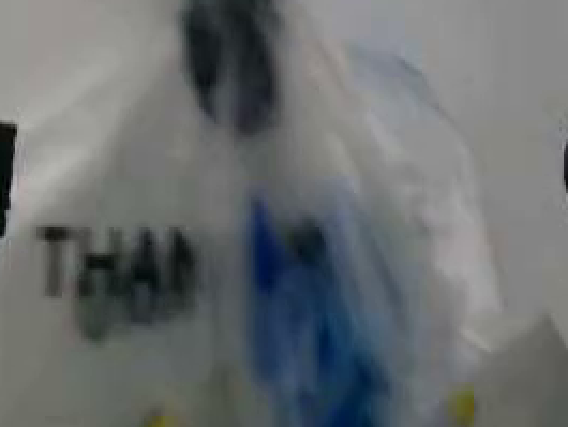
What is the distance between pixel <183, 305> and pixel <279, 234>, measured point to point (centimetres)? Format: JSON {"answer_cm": 6.8}
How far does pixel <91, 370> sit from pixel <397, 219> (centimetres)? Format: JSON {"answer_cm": 20.1}
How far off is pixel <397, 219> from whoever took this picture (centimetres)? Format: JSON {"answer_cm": 45.2}
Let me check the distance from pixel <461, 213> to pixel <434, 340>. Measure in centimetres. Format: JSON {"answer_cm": 6.7}
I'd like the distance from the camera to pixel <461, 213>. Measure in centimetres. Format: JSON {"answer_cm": 47.2}
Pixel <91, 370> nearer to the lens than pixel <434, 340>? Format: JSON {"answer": true}
